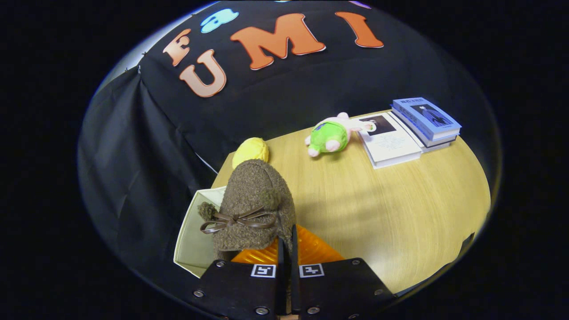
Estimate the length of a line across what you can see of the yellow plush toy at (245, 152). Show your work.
Physical size ≈ 13.7 cm
Edges: (233, 155), (268, 148)
Apparent size = √((268 - 233)² + (155 - 148)²) = 36 px
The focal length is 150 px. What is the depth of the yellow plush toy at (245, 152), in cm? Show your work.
Distance from the camera = focal length × physical size / apparent size = 150 × 13.7 / 36 = 57.1 cm
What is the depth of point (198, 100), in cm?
64.5
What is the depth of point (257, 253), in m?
0.089
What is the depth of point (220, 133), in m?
0.822
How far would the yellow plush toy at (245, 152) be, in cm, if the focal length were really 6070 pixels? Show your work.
Distance from the camera = focal length × physical size / apparent size = 6070 × 13.7 / 36 = 2310.0 cm
